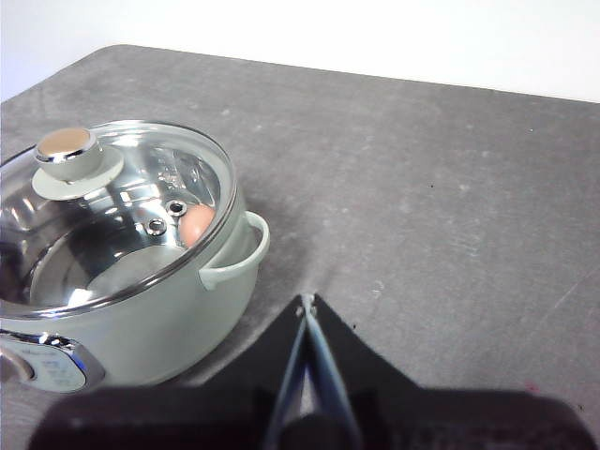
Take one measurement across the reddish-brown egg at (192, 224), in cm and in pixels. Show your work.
Physical size ≈ 4.5 cm
Opposite edges: (181, 239), (207, 206)
Apparent size = √((207 − 181)² + (239 − 206)²) = 42 px
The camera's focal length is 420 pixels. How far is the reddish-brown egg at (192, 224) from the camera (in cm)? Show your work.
Depth = focal length × physical size ÷ apparent size = 420 × 4.5 ÷ 42 = 45.0 cm
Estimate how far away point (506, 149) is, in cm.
59.5
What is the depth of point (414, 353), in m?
0.39
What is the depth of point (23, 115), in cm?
75.6
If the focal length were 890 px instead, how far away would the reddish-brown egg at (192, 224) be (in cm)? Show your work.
Depth = focal length × physical size ÷ apparent size = 890 × 4.5 ÷ 42 = 95.4 cm
